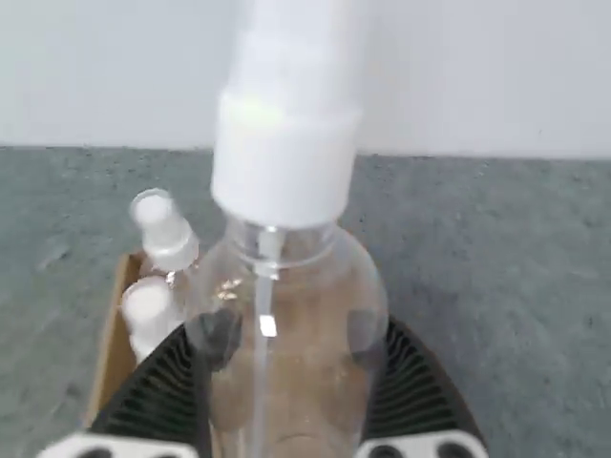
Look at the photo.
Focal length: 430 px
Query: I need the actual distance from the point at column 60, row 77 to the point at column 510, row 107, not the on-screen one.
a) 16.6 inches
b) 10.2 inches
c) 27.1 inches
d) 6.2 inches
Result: a) 16.6 inches
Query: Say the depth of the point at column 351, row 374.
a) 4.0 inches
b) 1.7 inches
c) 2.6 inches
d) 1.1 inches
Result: a) 4.0 inches
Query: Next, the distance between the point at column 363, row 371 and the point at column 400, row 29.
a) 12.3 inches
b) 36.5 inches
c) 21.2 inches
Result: a) 12.3 inches
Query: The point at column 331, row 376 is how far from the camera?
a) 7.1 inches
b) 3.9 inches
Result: b) 3.9 inches
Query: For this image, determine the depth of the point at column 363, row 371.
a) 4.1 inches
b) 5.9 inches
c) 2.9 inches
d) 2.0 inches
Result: a) 4.1 inches
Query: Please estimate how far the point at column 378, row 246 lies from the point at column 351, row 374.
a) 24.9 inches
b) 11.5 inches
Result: b) 11.5 inches
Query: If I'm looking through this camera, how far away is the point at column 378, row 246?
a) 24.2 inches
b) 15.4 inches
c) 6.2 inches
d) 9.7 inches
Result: b) 15.4 inches
